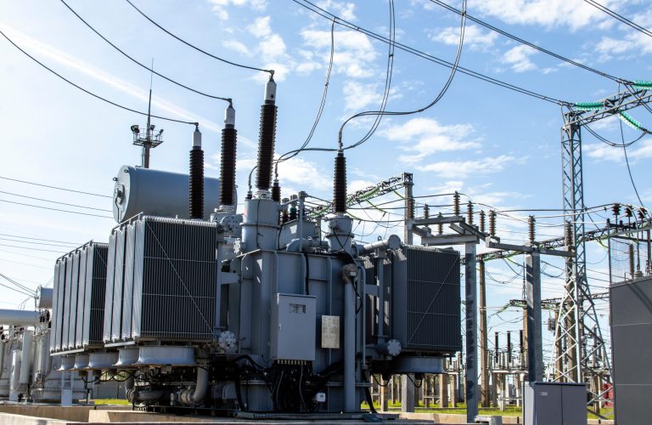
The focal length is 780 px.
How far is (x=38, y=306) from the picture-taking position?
37875mm

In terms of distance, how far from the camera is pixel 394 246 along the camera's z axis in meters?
16.6

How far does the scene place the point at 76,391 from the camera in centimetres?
3734

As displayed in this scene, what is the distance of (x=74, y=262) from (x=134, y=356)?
217 inches

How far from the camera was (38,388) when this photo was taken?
3912cm

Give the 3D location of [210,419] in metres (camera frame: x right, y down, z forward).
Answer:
(-2.05, 3.69, 13.84)

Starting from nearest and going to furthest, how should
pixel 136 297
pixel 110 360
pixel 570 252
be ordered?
pixel 136 297 < pixel 110 360 < pixel 570 252

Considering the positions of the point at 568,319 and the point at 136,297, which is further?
the point at 568,319

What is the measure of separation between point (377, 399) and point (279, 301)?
42.5 metres

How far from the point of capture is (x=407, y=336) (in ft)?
53.1

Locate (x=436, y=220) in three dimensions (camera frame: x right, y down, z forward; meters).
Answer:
(3.23, 0.23, 22.58)

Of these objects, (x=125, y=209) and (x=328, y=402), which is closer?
(x=328, y=402)

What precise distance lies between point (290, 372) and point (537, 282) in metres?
7.94

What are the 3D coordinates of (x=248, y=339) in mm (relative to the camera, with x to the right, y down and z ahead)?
(-1501, 2452, 14977)

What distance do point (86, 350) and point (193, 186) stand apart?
15.2ft

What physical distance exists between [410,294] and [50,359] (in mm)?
27141

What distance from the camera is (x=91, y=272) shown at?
17.7 metres

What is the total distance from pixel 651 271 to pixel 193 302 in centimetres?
1443

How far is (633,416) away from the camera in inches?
616

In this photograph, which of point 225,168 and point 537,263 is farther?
point 537,263

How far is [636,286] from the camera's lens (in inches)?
625

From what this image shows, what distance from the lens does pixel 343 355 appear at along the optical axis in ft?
50.9

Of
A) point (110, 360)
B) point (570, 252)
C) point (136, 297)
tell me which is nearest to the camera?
point (136, 297)
